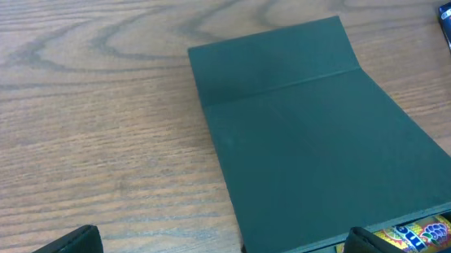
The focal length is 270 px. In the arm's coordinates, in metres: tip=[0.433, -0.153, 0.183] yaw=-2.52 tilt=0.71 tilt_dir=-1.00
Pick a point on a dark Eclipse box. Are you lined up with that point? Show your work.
Dark Eclipse box: at (334, 166)
Where the gripper would land, going straight down: (210, 224)
Error right in the image: about 0.113 m
Error up in the image: about 0.054 m
Image right, in the arm's axes = (cos(yaw), sin(yaw)) = (cos(-2.52), sin(-2.52)) = (-0.813, -0.582)
Image up, in the arm's axes = (-sin(yaw), cos(yaw)) = (0.582, -0.813)
Move = error right * image right + error up * image up = 0.113 * (-0.813, -0.582) + 0.054 * (0.582, -0.813) = (-0.060, -0.110) m
Goal = tip + move = (0.433, -0.153) + (-0.060, -0.110) = (0.373, -0.263) m
Distance to move = sqrt((-0.060)^2 + (-0.110)^2) = 0.125 m
Lined up (within 0.02 m)? 0.125 >= 0.02, so no
